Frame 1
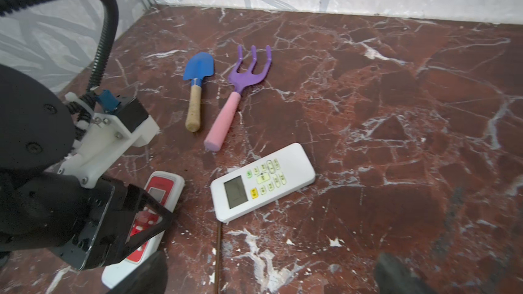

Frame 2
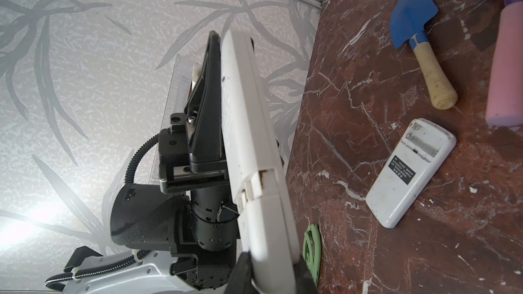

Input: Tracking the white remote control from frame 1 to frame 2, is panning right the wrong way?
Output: no
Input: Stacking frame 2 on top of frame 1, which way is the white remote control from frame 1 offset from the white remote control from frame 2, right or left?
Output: left
